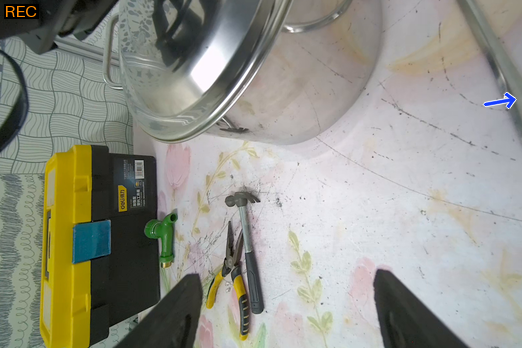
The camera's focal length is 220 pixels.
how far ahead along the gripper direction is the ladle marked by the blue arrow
Approximately 124 millimeters.

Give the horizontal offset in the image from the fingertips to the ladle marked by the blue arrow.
Right 186 millimeters.

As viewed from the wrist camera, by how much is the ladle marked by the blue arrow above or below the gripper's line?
Up 44 millimeters.

